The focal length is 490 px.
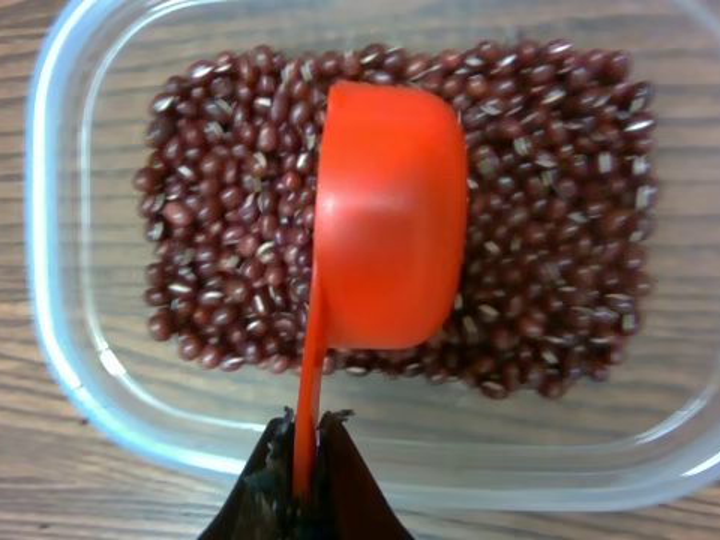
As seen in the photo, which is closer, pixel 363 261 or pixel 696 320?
pixel 363 261

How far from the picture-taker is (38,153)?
0.18 meters

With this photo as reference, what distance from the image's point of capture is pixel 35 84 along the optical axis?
17.6 cm

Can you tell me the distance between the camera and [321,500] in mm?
73

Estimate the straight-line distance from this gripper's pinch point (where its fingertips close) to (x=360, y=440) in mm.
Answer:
87

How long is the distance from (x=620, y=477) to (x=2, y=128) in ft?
0.85

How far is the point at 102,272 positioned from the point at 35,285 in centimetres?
3.1

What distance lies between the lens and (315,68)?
0.13 m

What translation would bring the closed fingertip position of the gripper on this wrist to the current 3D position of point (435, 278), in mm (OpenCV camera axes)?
(23, -33, 2)

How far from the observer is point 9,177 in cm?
18.0

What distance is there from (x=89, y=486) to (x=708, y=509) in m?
0.23

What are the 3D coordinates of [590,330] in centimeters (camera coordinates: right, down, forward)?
(5.8, 1.5, 12.8)

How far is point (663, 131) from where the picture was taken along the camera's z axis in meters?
0.16

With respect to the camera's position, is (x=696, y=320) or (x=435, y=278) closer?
(x=435, y=278)

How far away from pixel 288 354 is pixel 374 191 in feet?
0.22

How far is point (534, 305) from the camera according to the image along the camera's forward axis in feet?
0.43

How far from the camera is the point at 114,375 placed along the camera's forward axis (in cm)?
18.2

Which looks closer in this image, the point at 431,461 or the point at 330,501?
the point at 330,501

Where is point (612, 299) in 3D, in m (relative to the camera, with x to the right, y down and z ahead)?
(0.063, 0.007, 0.127)

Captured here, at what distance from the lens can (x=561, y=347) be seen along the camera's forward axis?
129 millimetres

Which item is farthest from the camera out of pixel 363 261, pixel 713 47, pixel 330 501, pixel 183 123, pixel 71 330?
pixel 71 330

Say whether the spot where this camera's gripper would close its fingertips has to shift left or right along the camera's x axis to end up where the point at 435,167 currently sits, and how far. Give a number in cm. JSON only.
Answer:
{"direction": "right", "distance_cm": 2.3}

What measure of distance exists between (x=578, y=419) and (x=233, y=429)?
0.12m

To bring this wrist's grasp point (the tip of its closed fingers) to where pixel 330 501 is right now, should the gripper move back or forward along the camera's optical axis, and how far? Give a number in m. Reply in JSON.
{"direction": "back", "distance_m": 0.029}

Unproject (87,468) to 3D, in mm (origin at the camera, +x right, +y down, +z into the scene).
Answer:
(-110, 80, 187)

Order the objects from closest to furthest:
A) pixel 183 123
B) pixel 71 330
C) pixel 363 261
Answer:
pixel 363 261 → pixel 183 123 → pixel 71 330

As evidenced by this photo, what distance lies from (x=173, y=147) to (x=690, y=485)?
195mm
